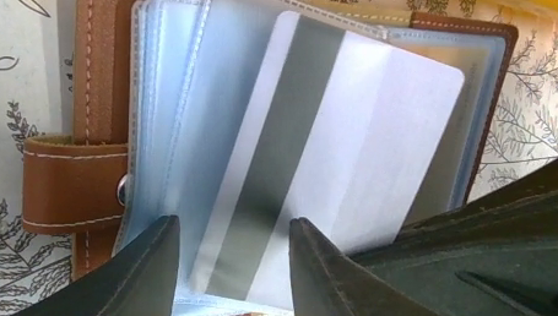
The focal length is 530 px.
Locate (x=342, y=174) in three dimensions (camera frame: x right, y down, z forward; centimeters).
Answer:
(1.8, 0.5, 15.2)

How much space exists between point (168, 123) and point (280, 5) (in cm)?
4.3

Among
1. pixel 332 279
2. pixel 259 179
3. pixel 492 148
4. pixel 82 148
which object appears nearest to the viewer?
pixel 332 279

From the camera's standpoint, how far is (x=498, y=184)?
267mm

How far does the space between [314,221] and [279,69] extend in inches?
1.81

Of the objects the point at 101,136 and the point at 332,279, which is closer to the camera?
the point at 332,279

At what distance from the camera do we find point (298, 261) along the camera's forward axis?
12.3 cm

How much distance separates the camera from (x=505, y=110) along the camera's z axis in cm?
26.3

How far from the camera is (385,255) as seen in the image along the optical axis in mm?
156

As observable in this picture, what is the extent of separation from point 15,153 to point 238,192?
5.9cm

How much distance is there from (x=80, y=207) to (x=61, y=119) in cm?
2.4

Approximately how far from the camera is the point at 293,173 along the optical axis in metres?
0.149

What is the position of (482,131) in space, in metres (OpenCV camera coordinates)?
(0.077, -0.010, 0.205)

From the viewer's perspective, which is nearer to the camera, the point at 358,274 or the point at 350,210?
the point at 358,274

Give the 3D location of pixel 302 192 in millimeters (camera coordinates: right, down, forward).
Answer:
(6, 10, 151)

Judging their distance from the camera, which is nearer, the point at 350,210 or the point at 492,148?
the point at 350,210

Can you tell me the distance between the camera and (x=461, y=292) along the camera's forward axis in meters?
0.158

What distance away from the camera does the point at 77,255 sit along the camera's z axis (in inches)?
5.21

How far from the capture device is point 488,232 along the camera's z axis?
0.499 feet

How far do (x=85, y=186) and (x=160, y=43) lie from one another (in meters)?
0.040

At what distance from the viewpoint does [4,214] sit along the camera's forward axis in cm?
12.5

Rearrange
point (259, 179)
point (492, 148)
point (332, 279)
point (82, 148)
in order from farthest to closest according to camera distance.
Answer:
point (492, 148), point (259, 179), point (82, 148), point (332, 279)
